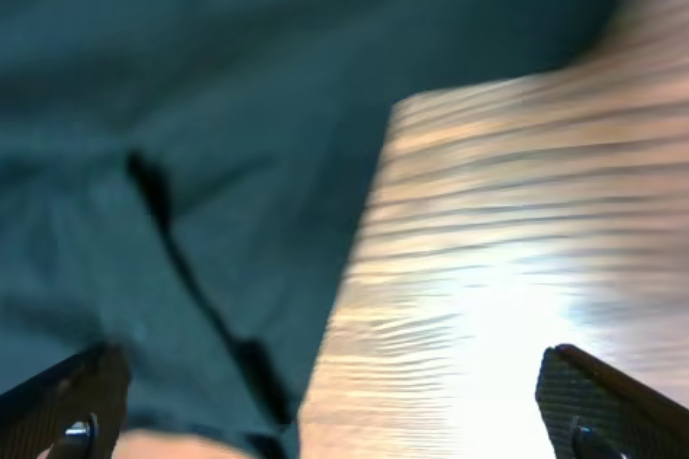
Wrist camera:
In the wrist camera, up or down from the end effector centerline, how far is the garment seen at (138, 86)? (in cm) The vertical component of the garment seen at (138, 86)'s offset from the gripper axis, in the wrist image, is 3.3 centimetres up.
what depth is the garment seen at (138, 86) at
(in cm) In camera coordinates, the garment seen at (138, 86) has a depth of 18.9 centimetres.
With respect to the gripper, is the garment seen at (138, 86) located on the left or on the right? Measured against the claw, the garment seen at (138, 86) lies left.
